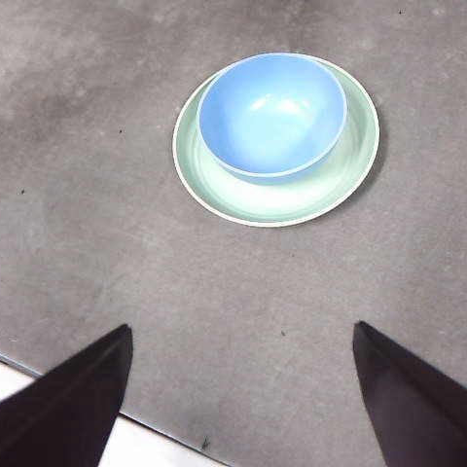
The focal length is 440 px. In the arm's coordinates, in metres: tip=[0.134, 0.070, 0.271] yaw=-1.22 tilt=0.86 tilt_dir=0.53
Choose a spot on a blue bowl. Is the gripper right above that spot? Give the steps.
Blue bowl: pixel (271, 114)
Spot straight below the gripper: (304, 413)
Error right in the picture ~ -0.016 m
Error up in the picture ~ 0.293 m
Picture right, in the arm's axes = (cos(yaw), sin(yaw)) = (cos(-1.22), sin(-1.22)) = (0.344, -0.939)
Picture up, in the arm's axes = (-sin(yaw), cos(yaw)) = (0.939, 0.344)
Move = error right * picture right + error up * picture up = -0.016 * (0.344, -0.939) + 0.293 * (0.939, 0.344) = (0.270, 0.116) m
Target = tip + move = (0.134, 0.070) + (0.270, 0.116) = (0.404, 0.186) m
Length of the move = sqrt(0.270**2 + 0.116**2) = 0.294 m
Lined up (within 0.02 m)? 0.294 >= 0.02, so no
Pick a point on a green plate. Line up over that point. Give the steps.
Green plate: pixel (300, 199)
Spot straight below the gripper: (304, 413)
Error right in the picture ~ 0.007 m
Error up in the picture ~ 0.189 m
Picture right, in the arm's axes = (cos(yaw), sin(yaw)) = (cos(-1.22), sin(-1.22)) = (0.344, -0.939)
Picture up, in the arm's axes = (-sin(yaw), cos(yaw)) = (0.939, 0.344)
Move = error right * picture right + error up * picture up = 0.007 * (0.344, -0.939) + 0.189 * (0.939, 0.344) = (0.180, 0.058) m
Target = tip + move = (0.134, 0.070) + (0.180, 0.058) = (0.314, 0.128) m
Length of the move = sqrt(0.180**2 + 0.058**2) = 0.189 m
Lined up already (within 0.02 m)? 0.189 >= 0.02, so no
